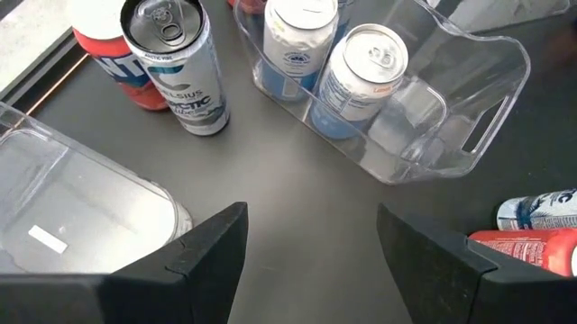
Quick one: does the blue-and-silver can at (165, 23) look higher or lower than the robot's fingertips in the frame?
Higher
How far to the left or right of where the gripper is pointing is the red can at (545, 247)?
Right by 19.7 cm
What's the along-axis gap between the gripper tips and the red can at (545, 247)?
10.2 cm
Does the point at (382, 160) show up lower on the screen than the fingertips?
No
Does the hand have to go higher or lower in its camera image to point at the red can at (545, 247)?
Down
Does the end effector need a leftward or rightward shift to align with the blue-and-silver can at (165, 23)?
Left
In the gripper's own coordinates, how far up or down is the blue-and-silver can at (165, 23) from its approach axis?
Up by 7.8 cm
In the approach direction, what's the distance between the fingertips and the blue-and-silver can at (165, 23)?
11.7 cm
